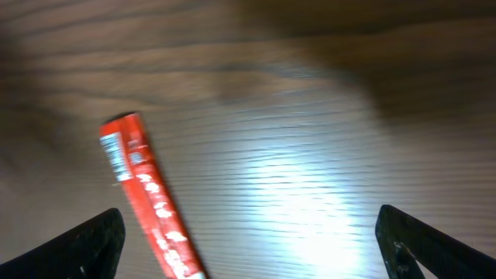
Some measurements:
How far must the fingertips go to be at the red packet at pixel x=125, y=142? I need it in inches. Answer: approx 4.5 inches
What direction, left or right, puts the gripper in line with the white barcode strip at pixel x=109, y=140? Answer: I'm going with left.
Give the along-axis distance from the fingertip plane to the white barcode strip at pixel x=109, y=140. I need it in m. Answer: I'd say 0.083 meters.
